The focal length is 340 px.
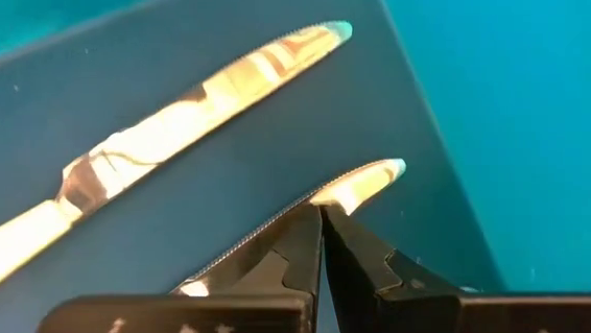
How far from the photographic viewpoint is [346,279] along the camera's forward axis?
80 millimetres

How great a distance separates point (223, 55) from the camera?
0.383 ft

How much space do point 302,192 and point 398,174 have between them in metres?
0.04

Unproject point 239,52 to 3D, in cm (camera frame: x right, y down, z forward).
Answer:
(-1.9, -4.0, 11.8)

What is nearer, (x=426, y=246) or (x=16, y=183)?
(x=16, y=183)

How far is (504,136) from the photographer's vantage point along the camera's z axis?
129mm

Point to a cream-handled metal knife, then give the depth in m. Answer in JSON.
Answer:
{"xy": [355, 183], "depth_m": 0.122}

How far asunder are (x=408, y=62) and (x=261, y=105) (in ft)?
0.20

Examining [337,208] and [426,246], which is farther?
[426,246]

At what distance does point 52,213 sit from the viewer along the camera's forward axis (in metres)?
0.11

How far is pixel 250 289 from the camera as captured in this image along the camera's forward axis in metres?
0.06

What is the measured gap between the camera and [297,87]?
0.398 ft

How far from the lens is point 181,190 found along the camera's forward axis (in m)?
0.12

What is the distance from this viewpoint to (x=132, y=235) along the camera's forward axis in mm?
113

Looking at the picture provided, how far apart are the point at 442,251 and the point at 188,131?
0.10 m

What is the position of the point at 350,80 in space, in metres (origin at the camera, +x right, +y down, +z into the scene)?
(0.020, -0.031, 0.125)

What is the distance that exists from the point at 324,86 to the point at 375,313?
8.2cm
